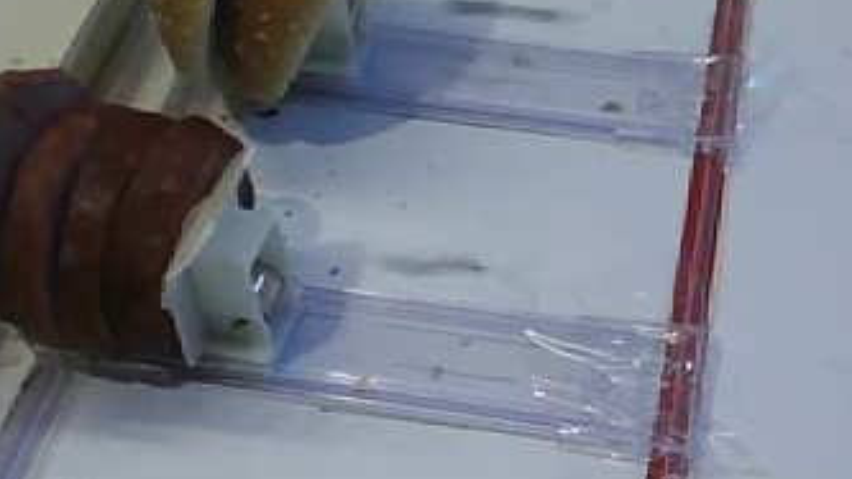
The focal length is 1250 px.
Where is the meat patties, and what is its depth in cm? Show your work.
Position in the image: (78, 219)
Endpoints: (32, 345), (111, 104)
Apparent size = √((111 - 32)² + (345 - 104)²) = 254 px
Real size ≈ 6.2 cm
Depth = focal length × real size / apparent size = 1250 × 6.2 / 254 = 30.5 cm
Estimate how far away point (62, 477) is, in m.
0.32
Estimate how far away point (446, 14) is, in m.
0.42
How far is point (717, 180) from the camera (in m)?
0.38
